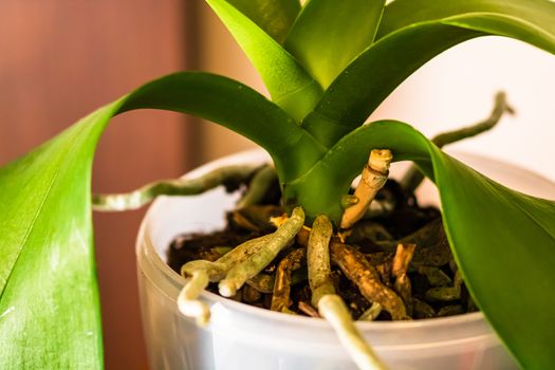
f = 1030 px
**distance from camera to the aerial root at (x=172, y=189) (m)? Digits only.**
0.320

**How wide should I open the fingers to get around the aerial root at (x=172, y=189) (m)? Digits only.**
0.004

